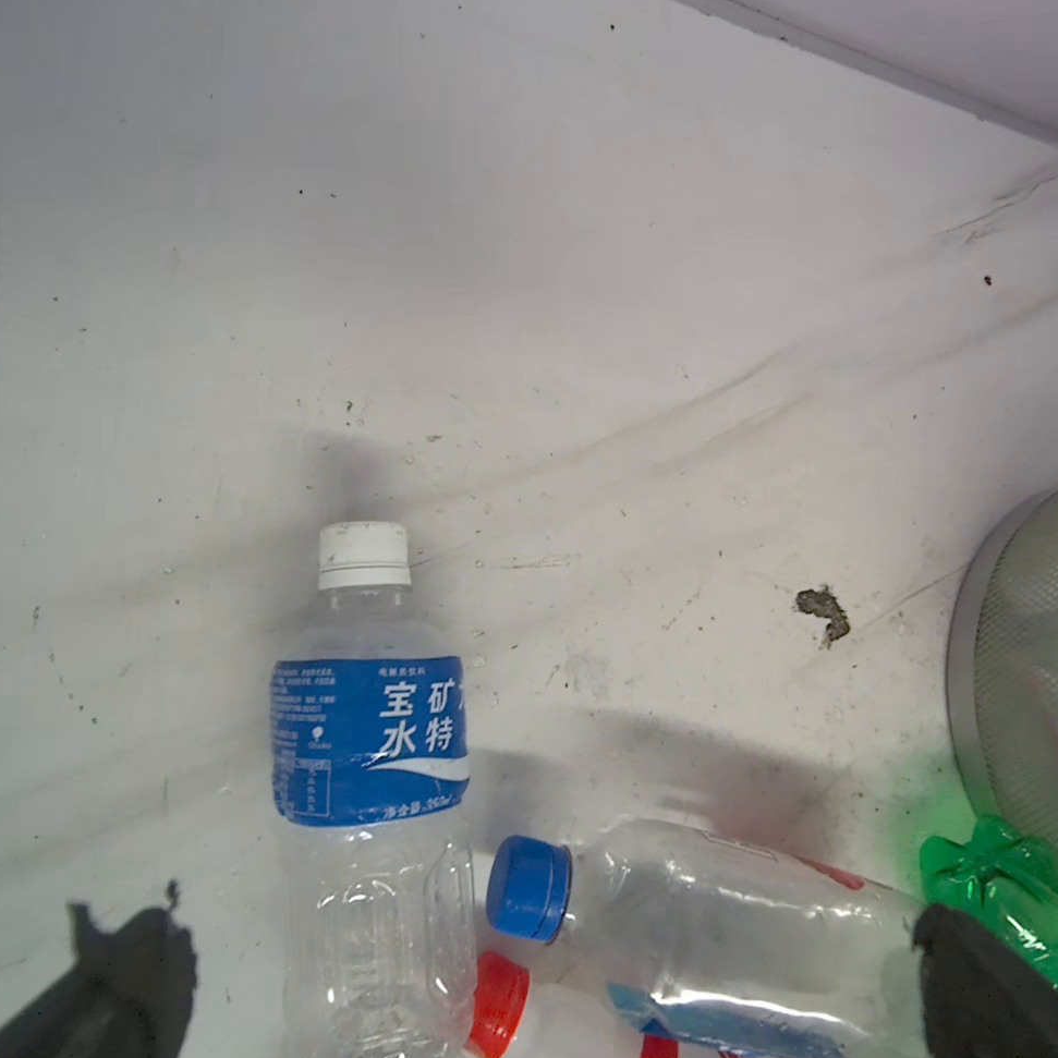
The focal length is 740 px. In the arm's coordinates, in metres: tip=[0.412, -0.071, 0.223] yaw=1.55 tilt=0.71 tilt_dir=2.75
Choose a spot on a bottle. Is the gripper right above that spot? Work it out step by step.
Bottle: pixel (372, 753)
Spot straight below the gripper: (429, 794)
Gap right in the image ≈ -0.018 m
Gap up in the image ≈ 0.013 m
Image right, in the arm's axes = (cos(yaw), sin(yaw)) = (cos(1.55), sin(1.55)) = (0.021, 1.000)
Image up, in the arm's axes = (-sin(yaw), cos(yaw)) = (-1.000, 0.021)
Move = gap right · image right + gap up · image up = -0.018 · (0.021, 1.000) + 0.013 · (-1.000, 0.021) = (-0.013, -0.018) m
Target = tip + move = (0.412, -0.071) + (-0.013, -0.018) = (0.399, -0.089) m
Length of the move = √((-0.013)² + (-0.018)²) = 0.022 m
Lined up (within 0.02 m)? 0.022 ≥ 0.02, so no
